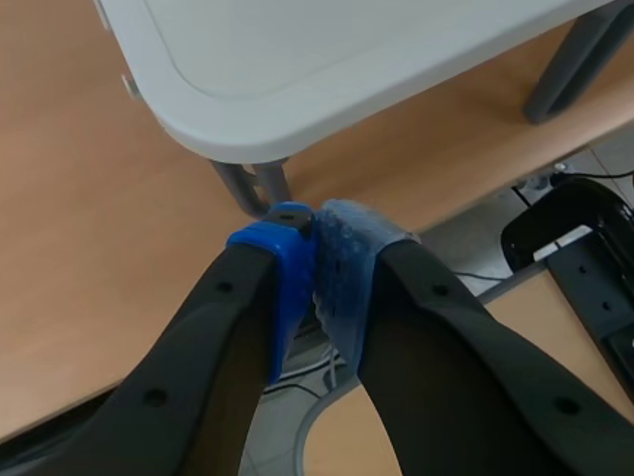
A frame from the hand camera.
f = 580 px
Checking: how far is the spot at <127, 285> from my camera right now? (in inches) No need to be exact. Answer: 19 in
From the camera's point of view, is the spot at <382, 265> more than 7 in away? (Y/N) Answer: N
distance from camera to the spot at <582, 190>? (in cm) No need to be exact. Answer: 46 cm
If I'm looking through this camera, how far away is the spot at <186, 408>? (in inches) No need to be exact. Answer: 3 in
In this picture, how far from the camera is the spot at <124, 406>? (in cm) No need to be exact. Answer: 7 cm
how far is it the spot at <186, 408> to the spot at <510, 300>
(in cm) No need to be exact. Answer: 43 cm
